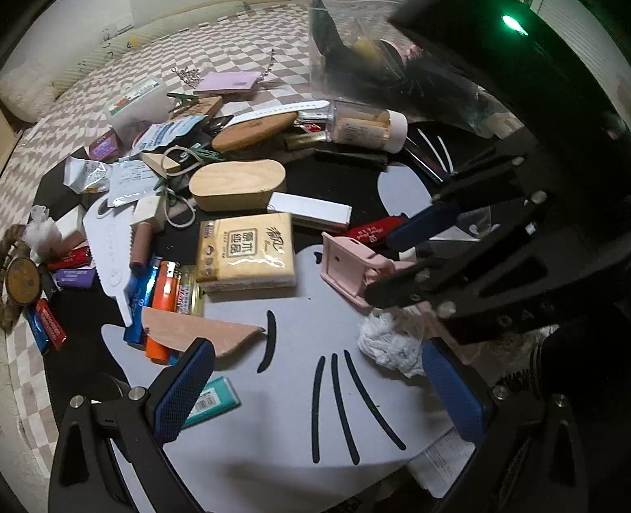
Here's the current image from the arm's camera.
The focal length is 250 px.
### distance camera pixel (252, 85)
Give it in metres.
0.294

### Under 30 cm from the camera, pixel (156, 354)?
Yes.

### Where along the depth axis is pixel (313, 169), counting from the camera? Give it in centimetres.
24.6

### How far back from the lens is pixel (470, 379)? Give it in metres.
0.070

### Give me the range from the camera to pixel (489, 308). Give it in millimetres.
61

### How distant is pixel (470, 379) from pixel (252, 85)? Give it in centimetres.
39.9

